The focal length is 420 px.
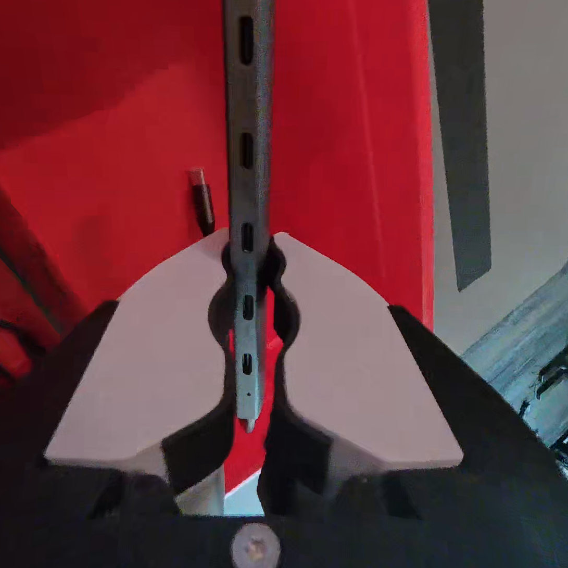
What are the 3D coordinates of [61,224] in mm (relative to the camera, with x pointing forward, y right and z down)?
(189, -105, -28)

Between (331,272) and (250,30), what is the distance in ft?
0.189

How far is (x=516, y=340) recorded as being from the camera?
234.8cm

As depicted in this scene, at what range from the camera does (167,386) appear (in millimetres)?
75

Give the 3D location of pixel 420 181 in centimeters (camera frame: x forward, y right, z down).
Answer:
(16.6, 5.3, -4.0)

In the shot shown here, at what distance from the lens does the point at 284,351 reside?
84mm

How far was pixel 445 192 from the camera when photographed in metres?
0.344

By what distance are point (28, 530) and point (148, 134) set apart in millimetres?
177

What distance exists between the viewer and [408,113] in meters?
0.152

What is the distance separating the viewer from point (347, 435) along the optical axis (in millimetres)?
70

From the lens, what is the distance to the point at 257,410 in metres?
0.133

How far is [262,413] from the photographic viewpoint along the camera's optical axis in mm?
211

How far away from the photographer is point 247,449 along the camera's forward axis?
0.661ft

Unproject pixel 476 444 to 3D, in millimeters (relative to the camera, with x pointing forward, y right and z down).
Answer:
(70, 30, 25)
